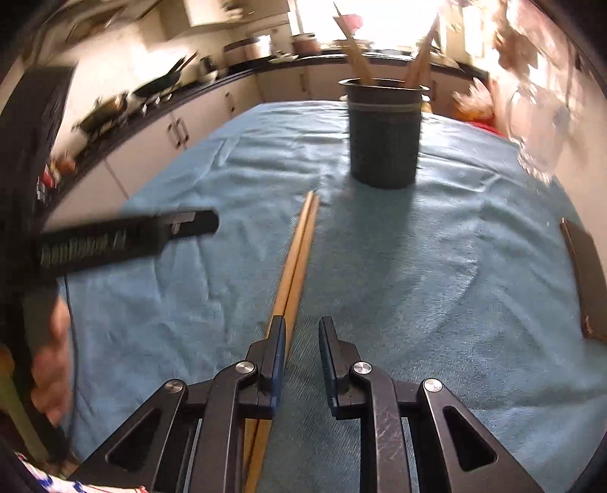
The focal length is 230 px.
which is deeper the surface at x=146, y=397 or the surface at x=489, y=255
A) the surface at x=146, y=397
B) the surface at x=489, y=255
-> B
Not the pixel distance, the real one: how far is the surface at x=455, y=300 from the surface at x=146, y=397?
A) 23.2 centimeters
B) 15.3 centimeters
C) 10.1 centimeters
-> A
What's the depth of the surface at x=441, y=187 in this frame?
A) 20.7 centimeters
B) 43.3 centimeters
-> A
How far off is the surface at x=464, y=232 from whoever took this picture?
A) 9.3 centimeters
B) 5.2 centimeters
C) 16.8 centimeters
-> C
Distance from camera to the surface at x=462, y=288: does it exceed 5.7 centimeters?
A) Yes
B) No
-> A
